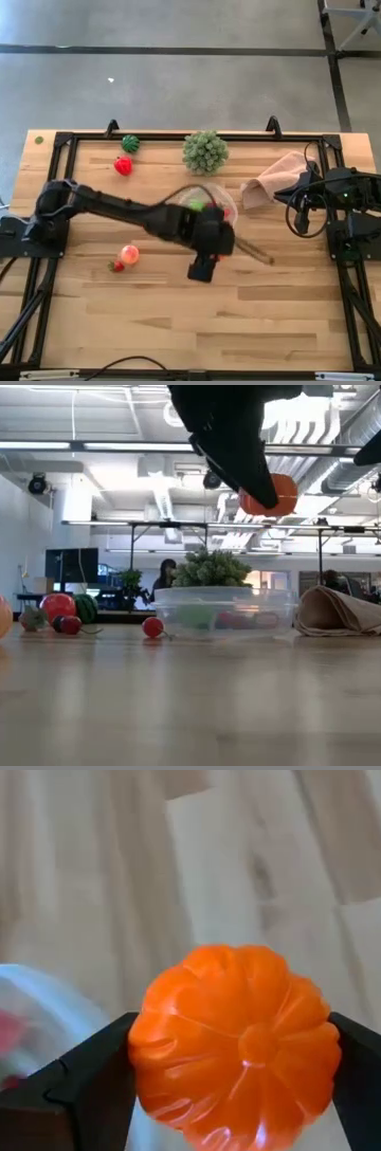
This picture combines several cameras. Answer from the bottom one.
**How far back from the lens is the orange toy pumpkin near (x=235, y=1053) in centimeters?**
Around 8.1 cm.

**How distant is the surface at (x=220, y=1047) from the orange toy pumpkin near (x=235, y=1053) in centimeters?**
Around 0.3 cm.

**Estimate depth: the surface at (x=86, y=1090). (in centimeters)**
Around 6.6 cm.

